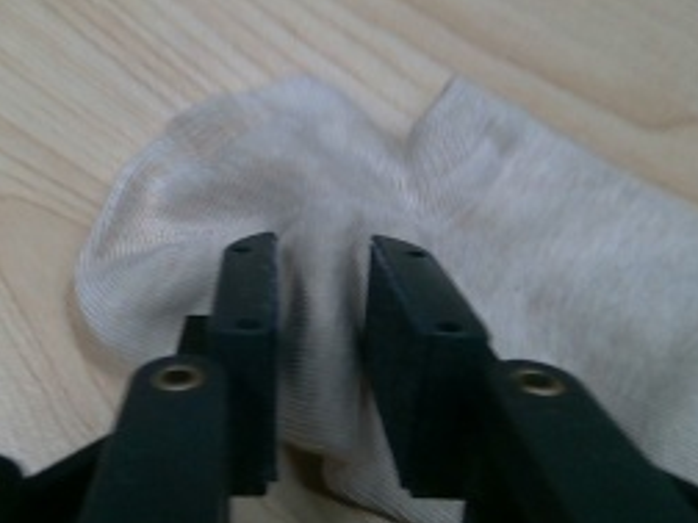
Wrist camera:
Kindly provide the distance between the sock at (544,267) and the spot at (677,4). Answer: Around 11.0 cm.
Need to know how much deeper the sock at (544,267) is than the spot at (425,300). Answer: 2.6 cm.
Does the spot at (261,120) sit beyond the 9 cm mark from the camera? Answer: Yes
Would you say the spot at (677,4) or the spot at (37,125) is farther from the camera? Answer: The spot at (677,4) sits farther back.
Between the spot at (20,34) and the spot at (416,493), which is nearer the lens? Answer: The spot at (416,493) is the nearer one.
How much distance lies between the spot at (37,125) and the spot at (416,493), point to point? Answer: Around 11.1 cm, point to point.
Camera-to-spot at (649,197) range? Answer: The camera is 12.7 cm from the spot at (649,197).
